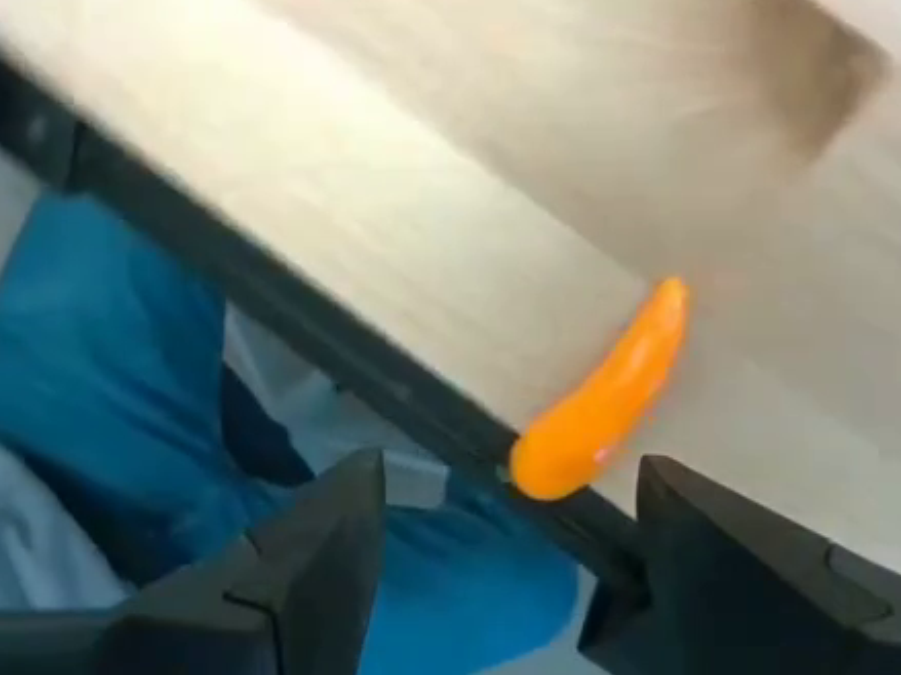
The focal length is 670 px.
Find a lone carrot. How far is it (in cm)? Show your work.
Pixel: (602, 392)
Edges: (525, 494), (688, 312)
Apparent size = sqrt((688 - 525)^2 + (494 - 312)^2) = 244 px
Actual size ≈ 4.7 cm
Depth = focal length * actual size / apparent size = 670 * 4.7 / 244 = 12.9 cm
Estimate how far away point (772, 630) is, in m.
0.070
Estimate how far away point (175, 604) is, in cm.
5.8
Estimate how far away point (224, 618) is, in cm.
5.6
